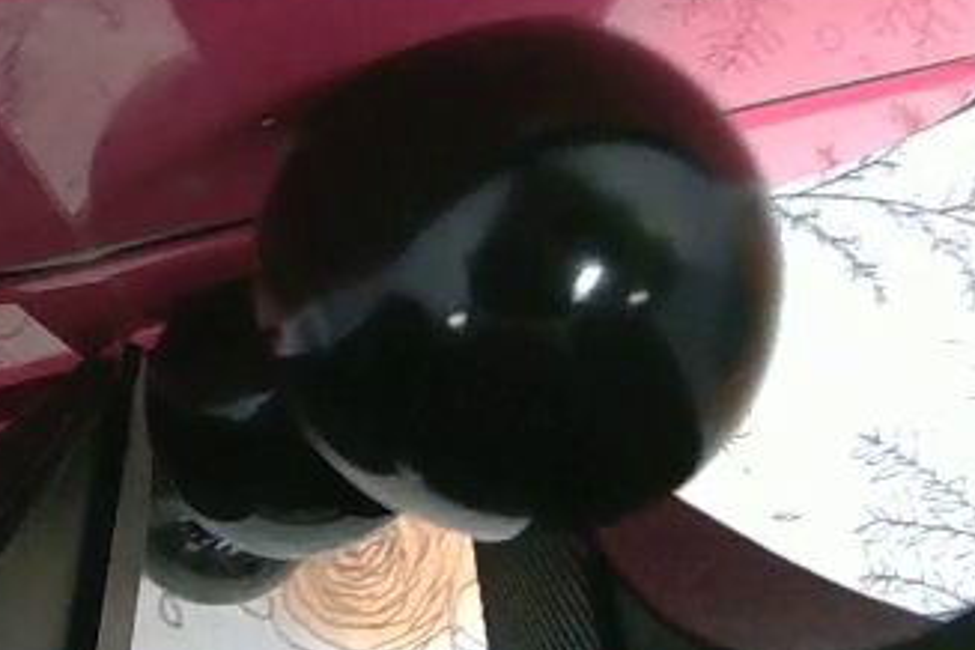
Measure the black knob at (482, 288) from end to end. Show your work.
Real size ≈ 2.9 cm
Edges: (269, 331), (774, 230)
Size in pixels = √((774 − 269)² + (331 − 230)²) = 515 px
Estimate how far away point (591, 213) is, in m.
0.07
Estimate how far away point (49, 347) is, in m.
0.13
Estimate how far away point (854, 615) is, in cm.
7.1
